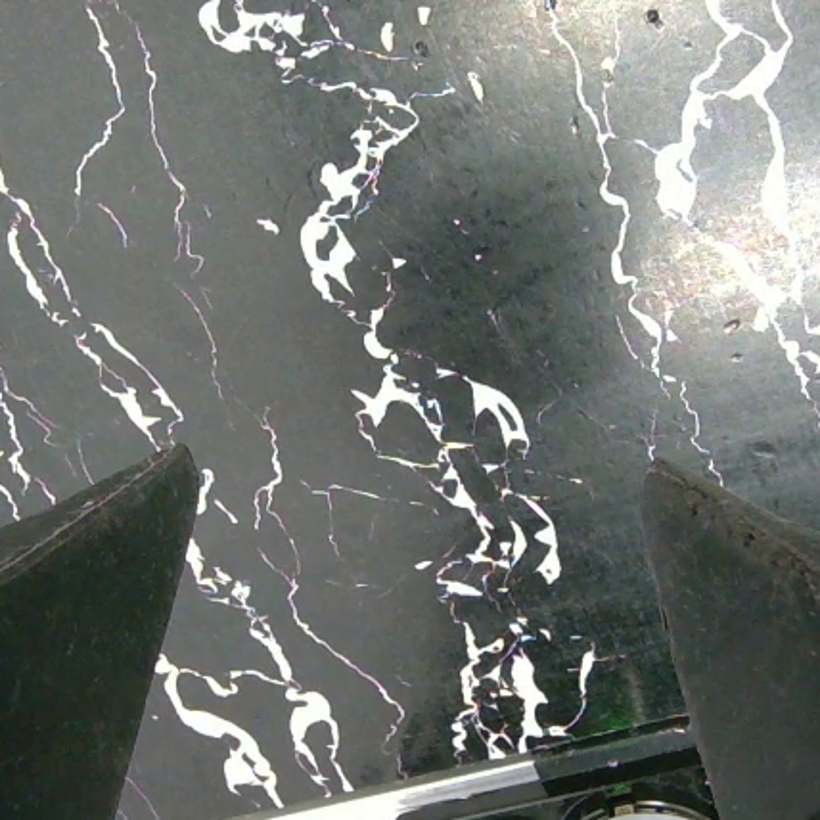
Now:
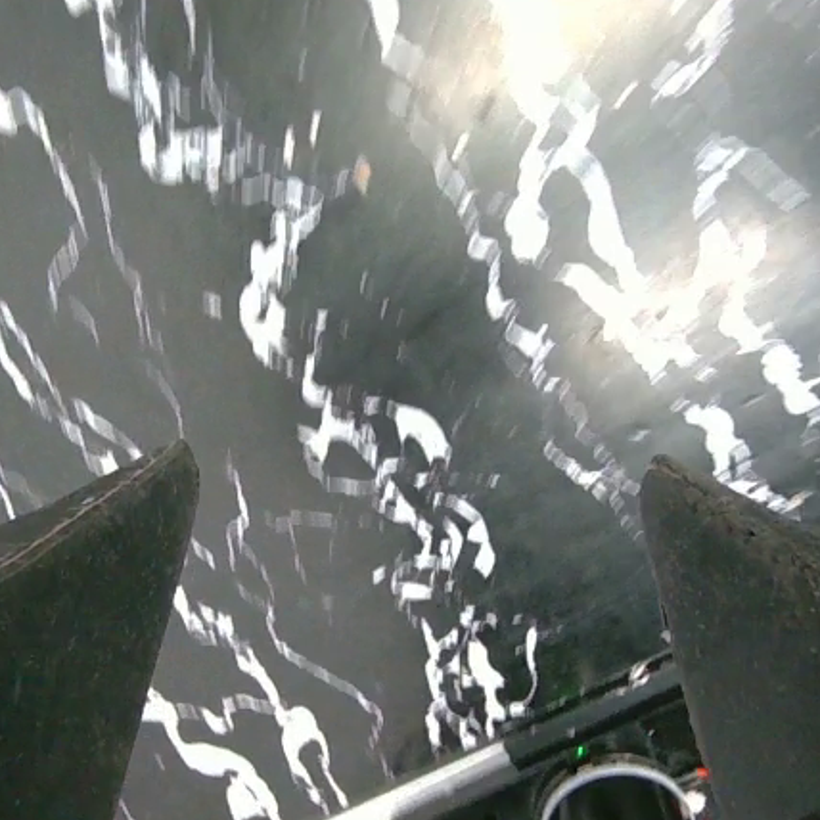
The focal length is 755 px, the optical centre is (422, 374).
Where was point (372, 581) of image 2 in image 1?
[415, 571]
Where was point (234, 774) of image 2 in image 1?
[234, 745]
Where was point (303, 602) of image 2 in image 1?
[332, 583]
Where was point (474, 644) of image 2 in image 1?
[520, 659]
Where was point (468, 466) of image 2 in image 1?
[547, 462]
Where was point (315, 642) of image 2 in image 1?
[339, 626]
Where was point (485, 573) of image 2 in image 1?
[548, 581]
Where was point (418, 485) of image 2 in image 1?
[487, 471]
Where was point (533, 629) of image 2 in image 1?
[591, 653]
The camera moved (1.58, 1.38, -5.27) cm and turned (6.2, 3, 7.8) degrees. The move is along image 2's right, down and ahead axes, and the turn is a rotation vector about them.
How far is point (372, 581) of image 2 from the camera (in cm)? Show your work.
Match in image 1: (415, 571)
Lens distortion: small
Without the rotation = (415, 571) rotated by (-6.2, -3, -7.8) degrees = (408, 663)
Shift in y = 663 - 581 = 82 px
Pixels from centre = 663 - 374 = 289 px
Depth = (focal length * move down - pixels from centre * move ahead) / shift = (755 * 1.38 - 289 * (-5.27)) / 82 = (1041.9 - (-1523.03)) / 82 = 2564.93 / 82 = 31.3 cm
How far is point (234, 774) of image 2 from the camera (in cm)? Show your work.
Match in image 1: (234, 745)
Lens distortion: small
Without the rotation = (234, 745) rotated by (-6.2, -3, -7.8) degrees = (240, 886)
Shift in y = 886 - 774 = 112 px
Pixels from centre = 886 - 374 = 512 px
Depth = (focal length * move down - pixels from centre * move ahead) / shift = (755 * 1.38 - 512 * (-5.27)) / 112 = (1041.9 - (-2698.24)) / 112 = 3740.14 / 112 = 33.4 cm
